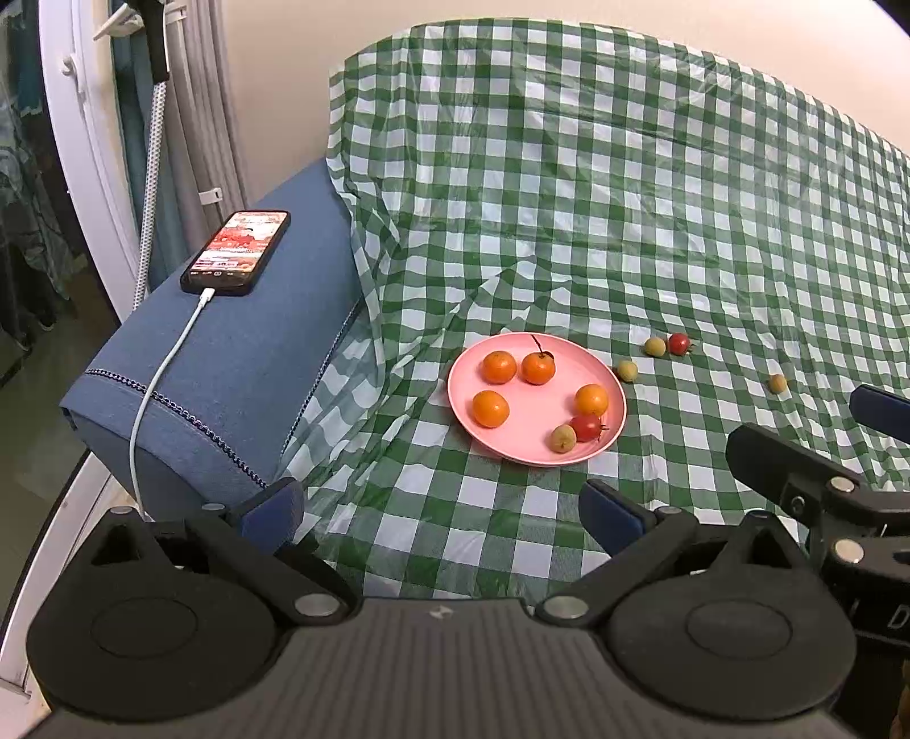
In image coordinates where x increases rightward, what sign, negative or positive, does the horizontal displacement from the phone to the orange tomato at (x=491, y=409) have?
positive
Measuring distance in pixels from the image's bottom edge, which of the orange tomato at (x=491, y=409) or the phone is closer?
the orange tomato
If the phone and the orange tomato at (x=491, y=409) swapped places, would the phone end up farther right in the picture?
yes
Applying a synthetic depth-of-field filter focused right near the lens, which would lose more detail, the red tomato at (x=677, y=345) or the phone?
the red tomato
